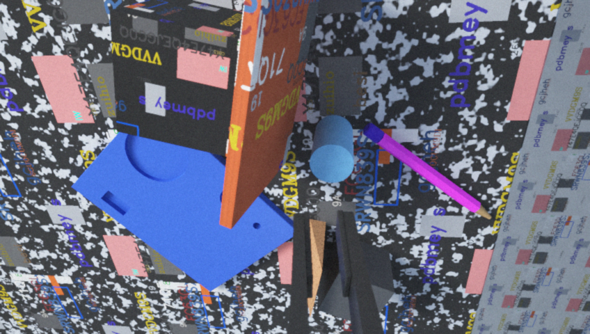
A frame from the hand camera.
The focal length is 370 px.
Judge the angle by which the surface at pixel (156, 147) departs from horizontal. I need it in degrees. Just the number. 0
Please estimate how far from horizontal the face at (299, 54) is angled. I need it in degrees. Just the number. 77
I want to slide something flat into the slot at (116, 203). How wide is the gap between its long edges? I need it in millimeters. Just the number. 14
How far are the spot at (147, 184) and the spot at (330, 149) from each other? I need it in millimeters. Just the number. 173
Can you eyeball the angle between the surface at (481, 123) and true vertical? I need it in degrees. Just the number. 90
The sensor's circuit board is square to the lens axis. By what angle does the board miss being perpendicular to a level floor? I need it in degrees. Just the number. 59
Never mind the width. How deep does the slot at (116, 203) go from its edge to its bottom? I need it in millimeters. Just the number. 5
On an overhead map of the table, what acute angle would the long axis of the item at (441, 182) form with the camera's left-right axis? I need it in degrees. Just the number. 35
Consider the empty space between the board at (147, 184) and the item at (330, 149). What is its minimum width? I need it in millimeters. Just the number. 70
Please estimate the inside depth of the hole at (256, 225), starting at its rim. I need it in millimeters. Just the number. 7
